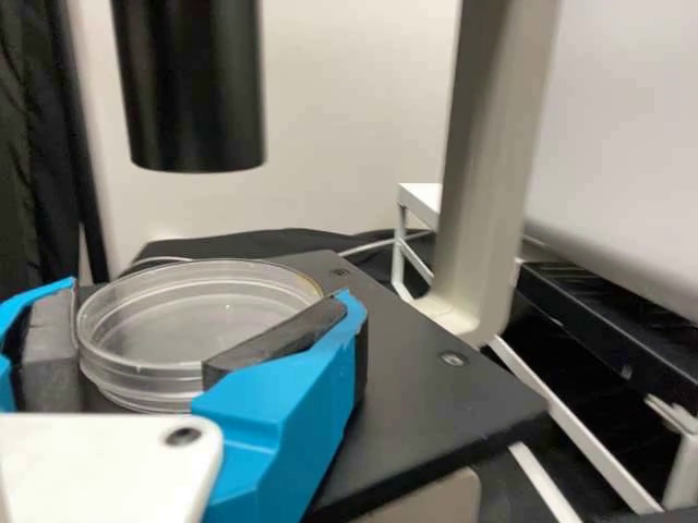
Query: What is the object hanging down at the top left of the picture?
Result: It is a black cylinder that looks like part of a microscope or similar instrument.
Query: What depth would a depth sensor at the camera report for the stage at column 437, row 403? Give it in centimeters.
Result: approximately 16.3 cm
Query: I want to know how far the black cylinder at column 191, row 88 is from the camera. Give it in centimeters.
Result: approximately 13.5 cm
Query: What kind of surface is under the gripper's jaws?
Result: It is a flat black platform with screws set into it.
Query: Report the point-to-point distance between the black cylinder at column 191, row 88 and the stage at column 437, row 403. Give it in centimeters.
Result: approximately 12.3 cm
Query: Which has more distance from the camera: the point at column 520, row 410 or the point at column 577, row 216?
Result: the point at column 577, row 216
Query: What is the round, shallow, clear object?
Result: It is a clear petri dish.
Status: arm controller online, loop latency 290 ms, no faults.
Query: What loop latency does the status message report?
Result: The reported loop latency is 290 ms.
